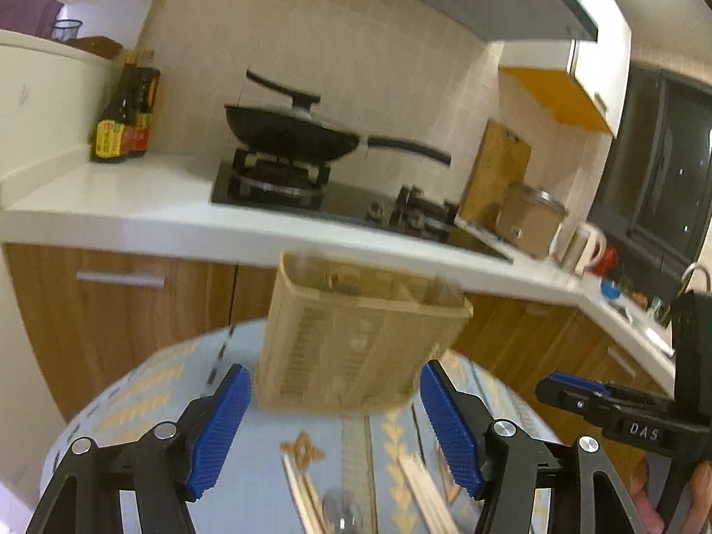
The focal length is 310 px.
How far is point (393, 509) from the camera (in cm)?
22.8
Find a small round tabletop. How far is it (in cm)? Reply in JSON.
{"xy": [246, 466], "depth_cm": 22.9}
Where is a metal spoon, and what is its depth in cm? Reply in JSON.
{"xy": [345, 517], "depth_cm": 21.3}
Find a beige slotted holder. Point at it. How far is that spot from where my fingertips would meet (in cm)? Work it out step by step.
Where the fingertips would meet: at (336, 371), depth ≈ 13.1 cm
Beige slotted holder: at (357, 335), depth ≈ 25.6 cm
Forward = object depth − fingertip depth = 25.6 − 13.1 = 12.5 cm
Right of the fingertips ≈ 1.8 cm
Down from the fingertips ≈ 0.2 cm
Distance = √(forward² + right² + down²) = √(12.5² + 1.8² + 0.2²) = 12.6 cm
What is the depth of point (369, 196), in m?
0.842
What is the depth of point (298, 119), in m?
0.493
